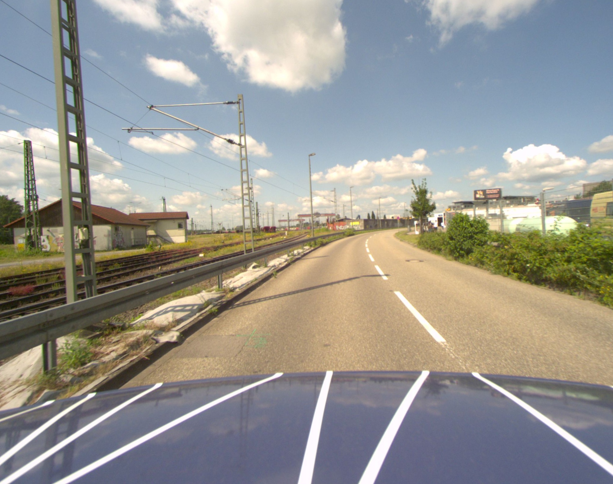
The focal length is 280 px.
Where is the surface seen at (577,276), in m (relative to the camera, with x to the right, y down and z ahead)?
(5.51, 0.71, 5.35)

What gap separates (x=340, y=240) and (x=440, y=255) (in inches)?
806

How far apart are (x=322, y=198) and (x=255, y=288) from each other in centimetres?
3676

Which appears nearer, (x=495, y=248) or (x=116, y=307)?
(x=116, y=307)

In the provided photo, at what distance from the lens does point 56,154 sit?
13.2ft

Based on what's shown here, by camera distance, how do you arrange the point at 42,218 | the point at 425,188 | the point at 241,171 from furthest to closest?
the point at 42,218, the point at 425,188, the point at 241,171

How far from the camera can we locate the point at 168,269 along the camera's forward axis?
16200 mm

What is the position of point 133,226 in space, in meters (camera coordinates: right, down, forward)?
(-25.79, -2.49, 45.36)

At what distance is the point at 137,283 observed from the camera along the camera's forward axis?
11.6m

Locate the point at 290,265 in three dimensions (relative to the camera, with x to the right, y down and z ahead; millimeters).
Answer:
(-611, 958, 12261)

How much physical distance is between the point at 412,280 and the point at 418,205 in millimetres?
22313

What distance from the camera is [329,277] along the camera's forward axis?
9.40 metres

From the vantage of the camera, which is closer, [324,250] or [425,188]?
[324,250]

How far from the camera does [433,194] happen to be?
91.3ft

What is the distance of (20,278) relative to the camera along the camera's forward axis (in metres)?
15.6

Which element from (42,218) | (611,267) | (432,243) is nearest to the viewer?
(611,267)

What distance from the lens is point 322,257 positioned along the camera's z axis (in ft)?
50.6

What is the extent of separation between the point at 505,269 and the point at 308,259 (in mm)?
9157

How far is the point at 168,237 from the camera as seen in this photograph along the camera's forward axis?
58.3 m

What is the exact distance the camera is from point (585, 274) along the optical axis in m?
5.38

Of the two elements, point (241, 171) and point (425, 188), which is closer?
point (241, 171)

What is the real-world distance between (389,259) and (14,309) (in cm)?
1309

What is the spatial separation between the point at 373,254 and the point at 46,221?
39.5 m
